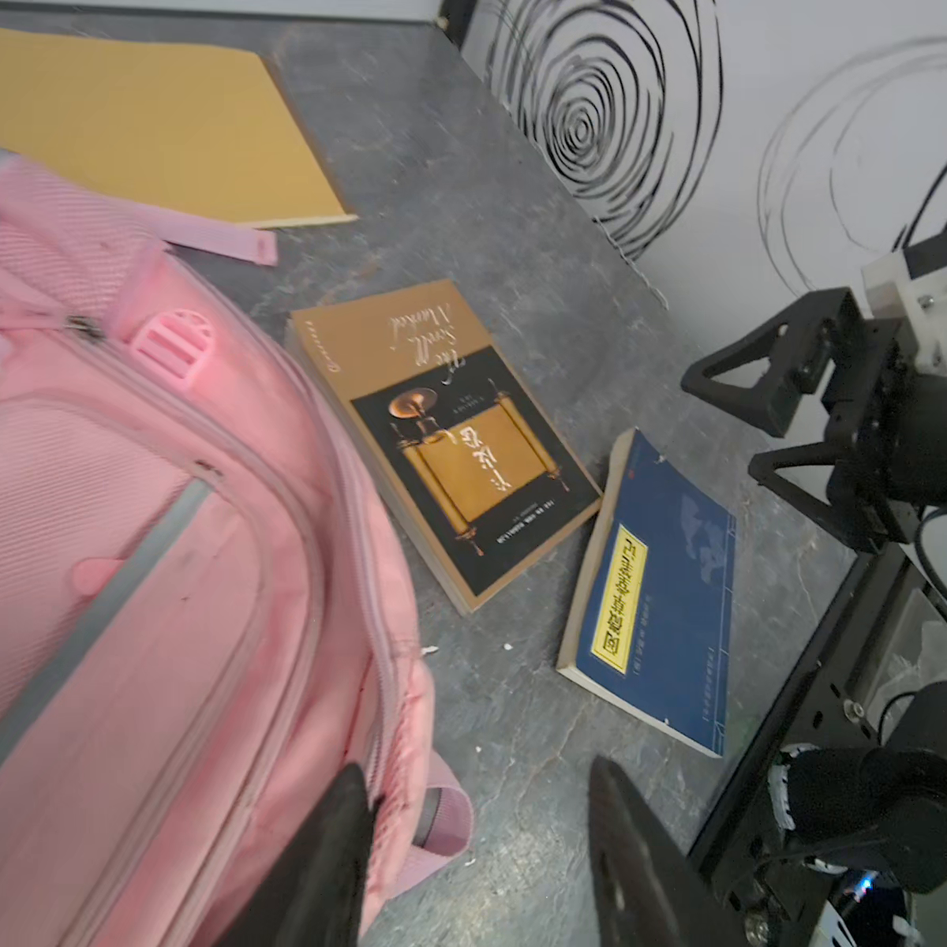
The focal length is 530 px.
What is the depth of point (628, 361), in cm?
49.7
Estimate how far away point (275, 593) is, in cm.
24.3
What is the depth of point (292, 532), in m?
0.257
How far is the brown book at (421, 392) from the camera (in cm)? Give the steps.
Real span ≈ 20.9 cm
Edges: (358, 300), (535, 560)
Span in the image = √((535 − 358)² + (560 − 300)²) = 315 px
Distance from the camera = focal length × real span / span in the image = 530 × 20.9 / 315 = 35.2 cm
